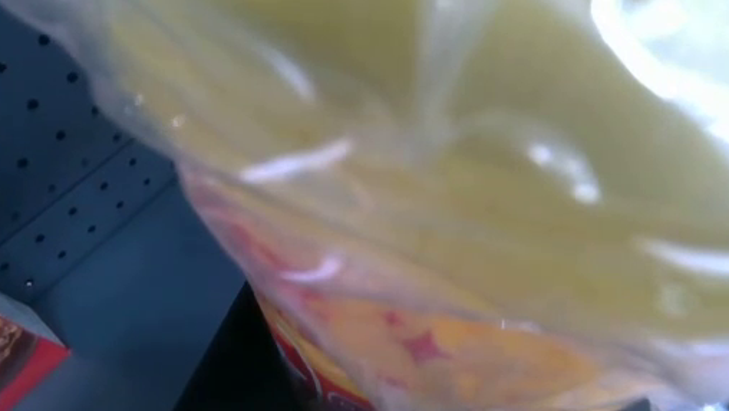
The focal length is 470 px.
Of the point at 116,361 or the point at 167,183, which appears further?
the point at 167,183

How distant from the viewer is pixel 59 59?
0.811 feet

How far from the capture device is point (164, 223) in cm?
33.7

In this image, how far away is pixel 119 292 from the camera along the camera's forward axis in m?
0.309

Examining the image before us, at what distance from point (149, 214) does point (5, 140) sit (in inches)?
4.31

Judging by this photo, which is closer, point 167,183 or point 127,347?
point 127,347

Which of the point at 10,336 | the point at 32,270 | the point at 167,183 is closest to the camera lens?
the point at 10,336

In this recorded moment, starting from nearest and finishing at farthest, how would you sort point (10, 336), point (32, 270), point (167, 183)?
point (10, 336) < point (32, 270) < point (167, 183)

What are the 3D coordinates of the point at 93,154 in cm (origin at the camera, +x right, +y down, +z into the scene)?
(-16.8, -3.1, 29.1)

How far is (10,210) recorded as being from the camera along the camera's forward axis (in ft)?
0.868

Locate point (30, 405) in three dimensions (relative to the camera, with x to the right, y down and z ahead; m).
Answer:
(-0.197, 0.118, 0.268)

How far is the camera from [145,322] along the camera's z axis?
0.976ft

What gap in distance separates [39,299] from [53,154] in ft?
0.343

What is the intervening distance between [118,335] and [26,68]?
0.162m

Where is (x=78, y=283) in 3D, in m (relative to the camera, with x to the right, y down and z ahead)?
(-0.193, 0.053, 0.312)

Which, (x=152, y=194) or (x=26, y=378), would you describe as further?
(x=152, y=194)

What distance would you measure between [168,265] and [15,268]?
8.8 cm

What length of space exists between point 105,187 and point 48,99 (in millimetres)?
73

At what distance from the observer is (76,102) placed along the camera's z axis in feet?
0.872

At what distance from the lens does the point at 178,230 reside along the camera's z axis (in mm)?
334

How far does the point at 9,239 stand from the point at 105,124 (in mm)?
87

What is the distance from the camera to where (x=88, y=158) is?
11.37 inches

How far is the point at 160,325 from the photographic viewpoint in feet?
0.973
